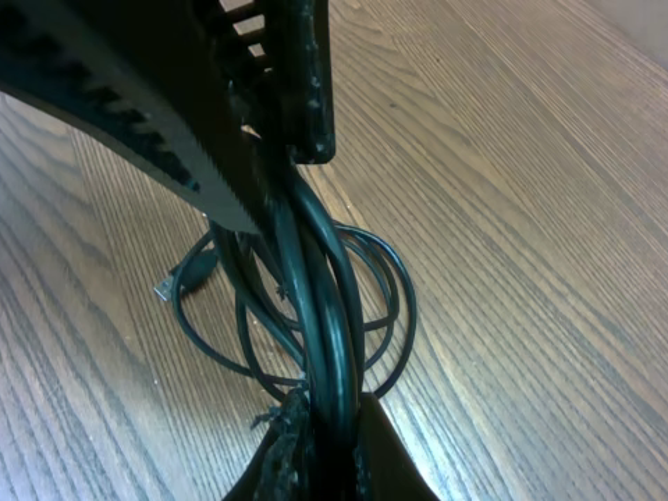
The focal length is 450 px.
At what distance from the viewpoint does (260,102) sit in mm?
99

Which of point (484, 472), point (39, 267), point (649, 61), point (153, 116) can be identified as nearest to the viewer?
point (153, 116)

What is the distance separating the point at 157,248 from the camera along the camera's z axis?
29.8cm

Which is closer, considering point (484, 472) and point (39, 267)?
point (484, 472)

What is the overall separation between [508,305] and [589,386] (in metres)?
0.069

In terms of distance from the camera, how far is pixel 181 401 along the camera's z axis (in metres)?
0.255

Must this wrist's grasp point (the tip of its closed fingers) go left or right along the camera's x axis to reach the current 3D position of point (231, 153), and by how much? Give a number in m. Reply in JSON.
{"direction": "left", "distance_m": 0.019}

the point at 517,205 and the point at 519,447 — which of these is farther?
the point at 517,205

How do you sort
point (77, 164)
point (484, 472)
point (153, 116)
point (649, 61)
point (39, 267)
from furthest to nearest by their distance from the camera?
point (649, 61)
point (77, 164)
point (39, 267)
point (484, 472)
point (153, 116)

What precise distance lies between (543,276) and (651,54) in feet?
1.025

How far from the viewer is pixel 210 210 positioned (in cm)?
8.8

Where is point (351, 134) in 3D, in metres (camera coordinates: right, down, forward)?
(0.014, -0.092, 0.359)

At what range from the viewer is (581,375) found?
11.14 inches

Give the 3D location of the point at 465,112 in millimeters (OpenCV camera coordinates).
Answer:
(113, -119, 383)

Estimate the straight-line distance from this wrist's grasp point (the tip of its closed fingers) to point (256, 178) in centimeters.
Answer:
5.2

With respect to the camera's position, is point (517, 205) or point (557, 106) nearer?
point (517, 205)

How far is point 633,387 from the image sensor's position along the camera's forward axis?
28.2 centimetres

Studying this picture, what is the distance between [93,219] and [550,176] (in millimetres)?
341

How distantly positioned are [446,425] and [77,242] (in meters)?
0.256

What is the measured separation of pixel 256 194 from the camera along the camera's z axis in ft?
0.278

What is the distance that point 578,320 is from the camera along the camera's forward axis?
0.301m

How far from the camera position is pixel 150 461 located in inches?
9.43

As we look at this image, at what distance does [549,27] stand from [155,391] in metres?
0.487

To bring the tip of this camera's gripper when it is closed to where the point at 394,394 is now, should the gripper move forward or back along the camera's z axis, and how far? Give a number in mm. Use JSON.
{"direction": "forward", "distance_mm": 172}

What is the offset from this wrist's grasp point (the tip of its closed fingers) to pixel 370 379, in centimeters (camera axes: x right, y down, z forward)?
(2.0, 4.2, 17.5)

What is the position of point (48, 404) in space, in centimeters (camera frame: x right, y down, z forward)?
(-15.5, 8.3, 24.8)

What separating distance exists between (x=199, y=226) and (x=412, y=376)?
0.171 meters
